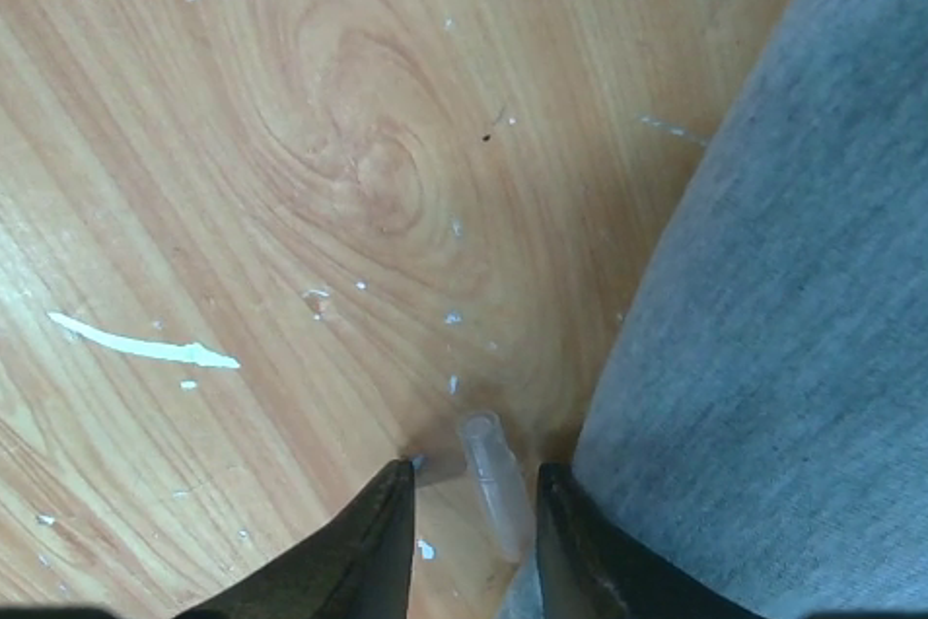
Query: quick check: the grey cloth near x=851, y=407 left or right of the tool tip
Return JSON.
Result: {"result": "right"}
